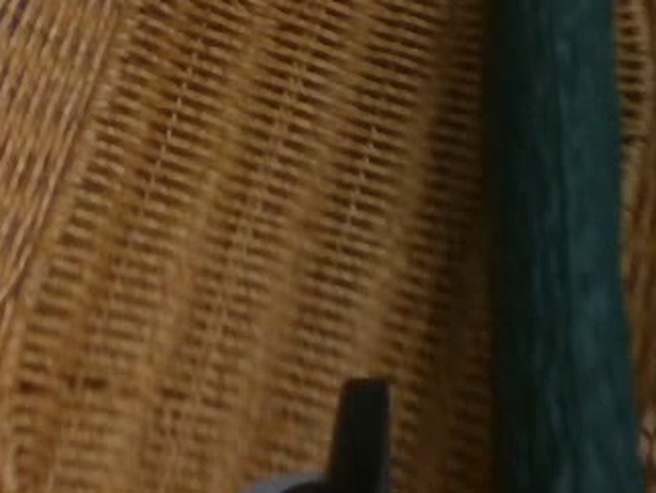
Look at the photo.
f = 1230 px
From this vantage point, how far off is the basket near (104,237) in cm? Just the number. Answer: 38.8
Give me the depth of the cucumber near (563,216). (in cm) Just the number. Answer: 33.0
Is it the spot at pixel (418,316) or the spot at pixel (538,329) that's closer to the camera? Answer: spot at pixel (538,329)
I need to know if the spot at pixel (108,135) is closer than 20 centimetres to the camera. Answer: Nope
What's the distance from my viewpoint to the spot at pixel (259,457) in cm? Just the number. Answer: 36.3
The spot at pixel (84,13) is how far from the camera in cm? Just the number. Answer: 40.3
